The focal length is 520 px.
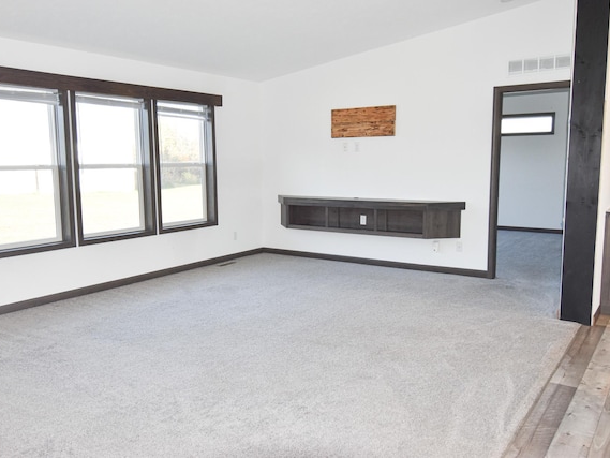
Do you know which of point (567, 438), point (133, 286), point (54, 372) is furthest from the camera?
point (133, 286)

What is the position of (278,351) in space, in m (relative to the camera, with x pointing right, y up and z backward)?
(-0.19, -0.85, -3.60)

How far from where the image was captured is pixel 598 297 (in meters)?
4.43

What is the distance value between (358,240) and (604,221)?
292 centimetres

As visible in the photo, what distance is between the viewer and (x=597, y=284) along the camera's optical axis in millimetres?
4357

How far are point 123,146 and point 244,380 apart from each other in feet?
11.1

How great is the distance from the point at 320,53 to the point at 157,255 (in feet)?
9.94

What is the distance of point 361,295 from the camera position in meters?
5.07

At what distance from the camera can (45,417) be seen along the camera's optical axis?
106 inches

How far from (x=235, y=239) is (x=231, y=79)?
6.90ft

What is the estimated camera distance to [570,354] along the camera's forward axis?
11.6 ft

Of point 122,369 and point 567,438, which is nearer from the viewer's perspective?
point 567,438

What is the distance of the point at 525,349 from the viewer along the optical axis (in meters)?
3.62

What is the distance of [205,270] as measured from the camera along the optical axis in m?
6.23

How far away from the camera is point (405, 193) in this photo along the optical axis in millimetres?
6195

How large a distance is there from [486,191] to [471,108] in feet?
3.02

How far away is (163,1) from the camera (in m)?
4.04

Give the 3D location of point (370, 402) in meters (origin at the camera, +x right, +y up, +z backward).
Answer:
(0.36, -0.96, -2.85)

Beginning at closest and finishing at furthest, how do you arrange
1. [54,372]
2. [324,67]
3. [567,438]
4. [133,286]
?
[567,438] < [54,372] < [133,286] < [324,67]

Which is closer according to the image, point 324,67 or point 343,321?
point 343,321

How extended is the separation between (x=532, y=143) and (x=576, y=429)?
24.1ft

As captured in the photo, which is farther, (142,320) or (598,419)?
(142,320)

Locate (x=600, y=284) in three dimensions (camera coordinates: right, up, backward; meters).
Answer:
(2.51, -0.47, -4.44)
